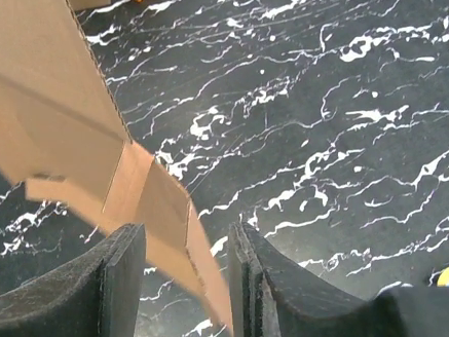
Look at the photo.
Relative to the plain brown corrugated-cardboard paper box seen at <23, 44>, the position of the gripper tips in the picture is lower.
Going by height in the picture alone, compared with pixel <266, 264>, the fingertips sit higher.
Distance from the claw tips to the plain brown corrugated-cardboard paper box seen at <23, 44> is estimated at 12.7 cm.
